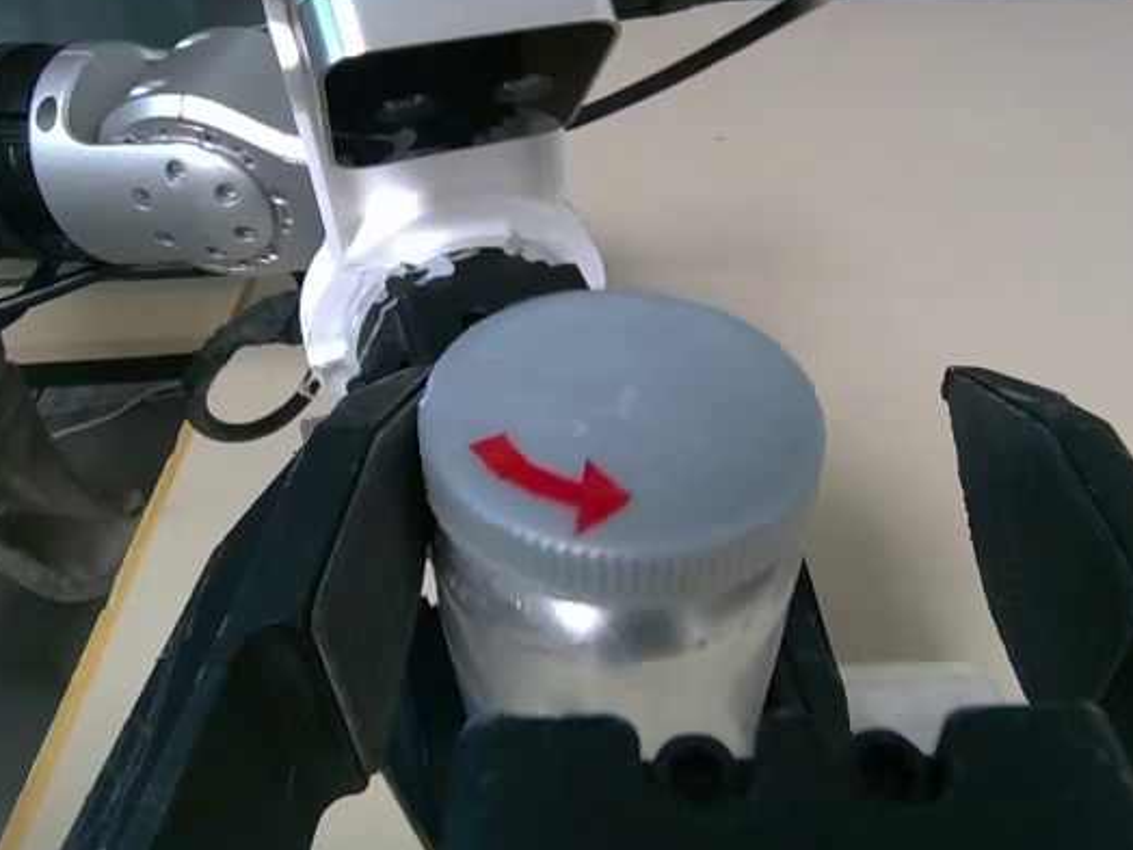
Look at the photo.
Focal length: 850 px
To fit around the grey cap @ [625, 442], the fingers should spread 47mm.
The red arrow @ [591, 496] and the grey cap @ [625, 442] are 9mm apart.
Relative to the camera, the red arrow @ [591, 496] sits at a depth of 94mm.
